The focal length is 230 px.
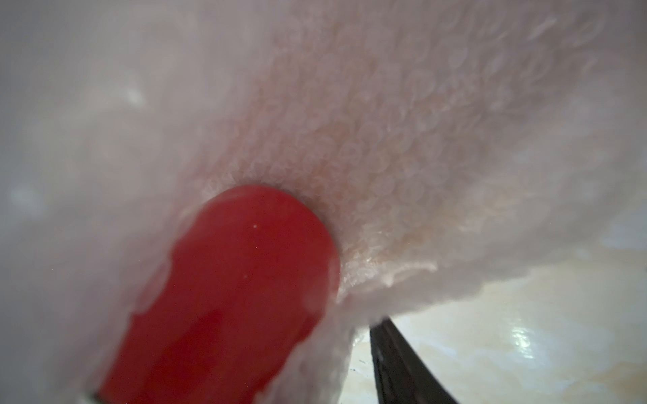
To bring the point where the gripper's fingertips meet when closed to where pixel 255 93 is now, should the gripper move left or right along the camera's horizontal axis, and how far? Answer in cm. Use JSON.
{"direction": "left", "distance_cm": 2.8}

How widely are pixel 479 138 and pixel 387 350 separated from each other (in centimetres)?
7.5

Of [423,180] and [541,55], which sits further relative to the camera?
[423,180]

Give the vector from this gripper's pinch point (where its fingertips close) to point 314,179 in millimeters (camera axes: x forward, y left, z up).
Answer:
(16, 1, 58)

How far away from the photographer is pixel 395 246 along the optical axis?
110mm

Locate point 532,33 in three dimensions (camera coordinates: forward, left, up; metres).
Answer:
(0.066, -0.063, 0.044)

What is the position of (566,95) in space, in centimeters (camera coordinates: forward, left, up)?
(6.8, -7.5, 2.8)

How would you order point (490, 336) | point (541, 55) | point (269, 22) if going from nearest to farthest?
point (541, 55)
point (269, 22)
point (490, 336)

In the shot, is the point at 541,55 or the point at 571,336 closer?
the point at 541,55

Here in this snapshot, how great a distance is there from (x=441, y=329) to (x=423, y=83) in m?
0.11

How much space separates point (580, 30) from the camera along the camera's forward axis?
0.06 metres

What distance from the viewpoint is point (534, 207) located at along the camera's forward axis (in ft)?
0.27

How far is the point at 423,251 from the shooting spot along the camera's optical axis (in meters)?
0.11

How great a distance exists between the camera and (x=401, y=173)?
9.5 cm

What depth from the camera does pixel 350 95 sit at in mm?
89

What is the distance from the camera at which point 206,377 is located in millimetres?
63

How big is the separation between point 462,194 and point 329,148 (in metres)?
0.06

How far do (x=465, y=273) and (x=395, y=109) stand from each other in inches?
2.94

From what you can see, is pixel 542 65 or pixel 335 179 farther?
pixel 335 179

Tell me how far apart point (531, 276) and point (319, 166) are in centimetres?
9.8

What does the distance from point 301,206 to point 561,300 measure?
0.12 meters

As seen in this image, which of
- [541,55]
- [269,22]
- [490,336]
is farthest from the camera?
[490,336]

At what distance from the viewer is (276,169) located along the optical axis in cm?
11.7

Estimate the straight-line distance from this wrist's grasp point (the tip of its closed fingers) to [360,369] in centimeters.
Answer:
9.1

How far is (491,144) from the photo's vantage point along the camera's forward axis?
0.08 m

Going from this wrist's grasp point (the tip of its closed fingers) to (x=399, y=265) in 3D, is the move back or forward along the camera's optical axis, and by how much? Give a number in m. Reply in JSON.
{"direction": "forward", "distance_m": 0.019}

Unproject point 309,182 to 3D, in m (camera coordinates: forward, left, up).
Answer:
(0.113, 0.003, 0.006)
